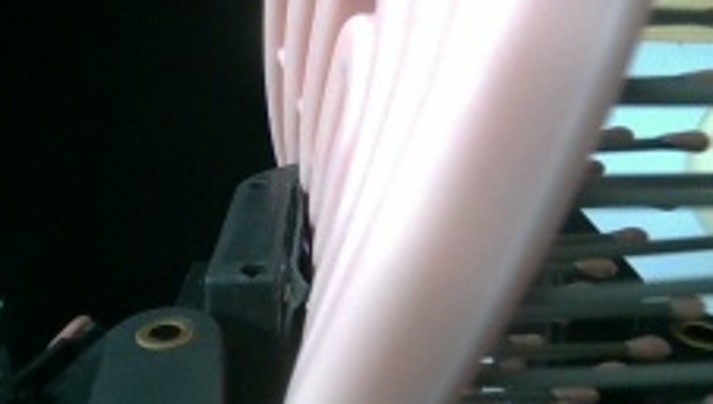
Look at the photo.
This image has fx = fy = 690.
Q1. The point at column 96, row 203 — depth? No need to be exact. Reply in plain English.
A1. The range from the camera to the point at column 96, row 203 is 1.07 m.

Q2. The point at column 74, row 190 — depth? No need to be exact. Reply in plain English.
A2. The range from the camera to the point at column 74, row 190 is 1.05 m.

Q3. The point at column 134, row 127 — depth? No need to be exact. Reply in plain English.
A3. The range from the camera to the point at column 134, row 127 is 1.06 m.

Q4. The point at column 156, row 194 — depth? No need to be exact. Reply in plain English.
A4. The range from the camera to the point at column 156, row 194 is 1.10 m.

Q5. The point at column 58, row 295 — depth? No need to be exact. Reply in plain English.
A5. The range from the camera to the point at column 58, row 295 is 1.08 m.

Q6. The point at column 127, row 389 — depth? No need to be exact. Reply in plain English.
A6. The range from the camera to the point at column 127, row 389 is 0.06 m.

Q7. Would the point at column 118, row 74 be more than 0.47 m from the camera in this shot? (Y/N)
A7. Y

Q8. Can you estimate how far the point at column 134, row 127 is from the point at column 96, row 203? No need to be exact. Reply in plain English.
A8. A string stretched from the point at column 96, row 203 to the point at column 134, row 127 would measure 0.13 m.

